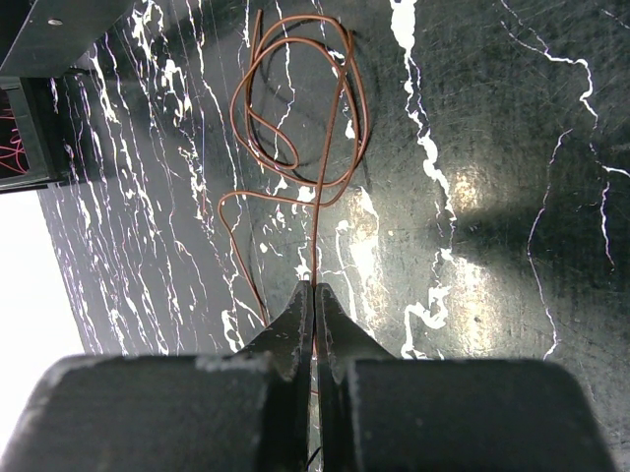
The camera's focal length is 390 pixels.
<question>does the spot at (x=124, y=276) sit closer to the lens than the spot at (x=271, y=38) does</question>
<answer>no</answer>
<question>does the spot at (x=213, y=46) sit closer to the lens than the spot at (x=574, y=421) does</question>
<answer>no</answer>
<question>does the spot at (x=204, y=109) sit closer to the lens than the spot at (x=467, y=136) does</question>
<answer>no</answer>
